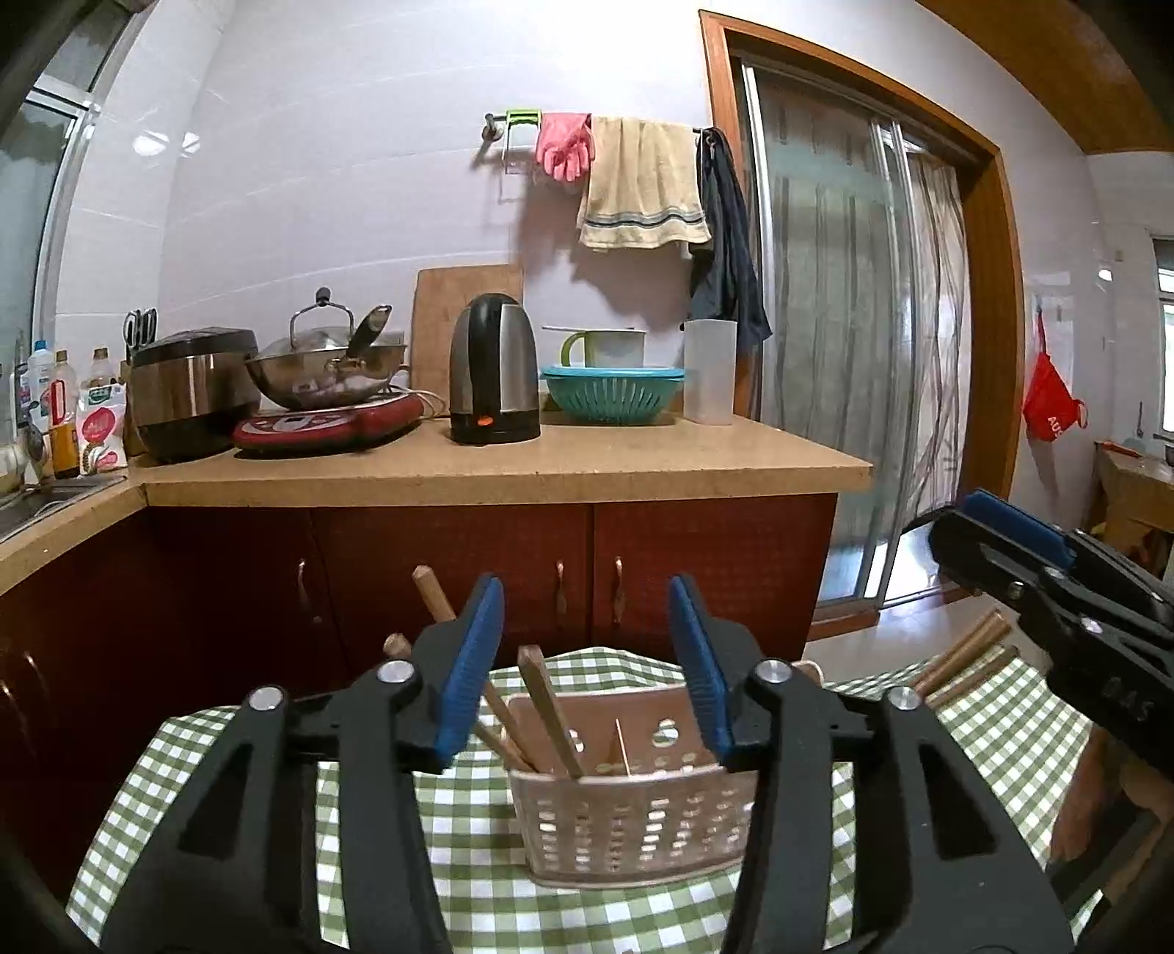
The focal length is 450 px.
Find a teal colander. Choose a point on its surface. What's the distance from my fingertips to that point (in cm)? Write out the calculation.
Where the fingertips would meet: pixel (585, 591), depth ≈ 13.1 cm
Teal colander: pixel (596, 395), depth ≈ 81.9 cm
Ahead = object depth - fingertip depth = 81.9 - 13.1 = 68.8 cm
Right of the fingertips ≈ 1.9 cm
Down from the fingertips ≈ -17.7 cm
Straight-line distance = √(ahead² + right² + down²) = √(68.8² + 1.9² + (-17.7)²) = 71.1 cm
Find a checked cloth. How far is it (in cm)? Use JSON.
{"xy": [467, 809], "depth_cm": 27.0}
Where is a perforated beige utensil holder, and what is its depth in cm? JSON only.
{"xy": [674, 820], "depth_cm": 18.5}
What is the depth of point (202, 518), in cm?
49.5
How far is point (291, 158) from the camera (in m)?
0.823
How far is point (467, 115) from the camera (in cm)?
86.9
